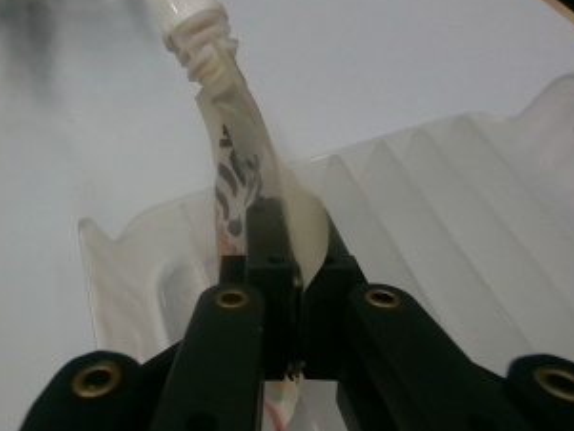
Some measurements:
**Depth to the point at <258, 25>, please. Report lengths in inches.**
14.3 inches.

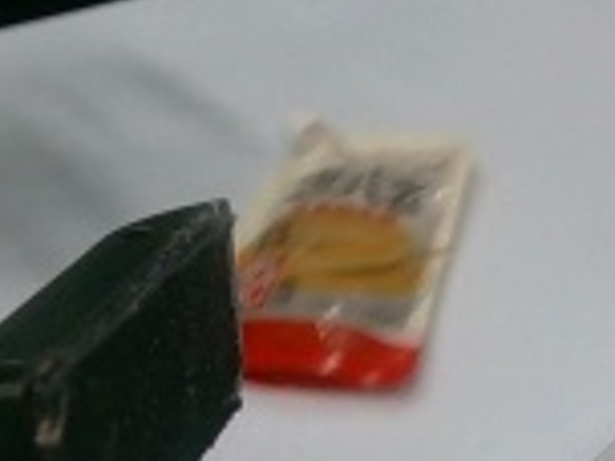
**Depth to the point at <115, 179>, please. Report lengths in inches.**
17.7 inches.

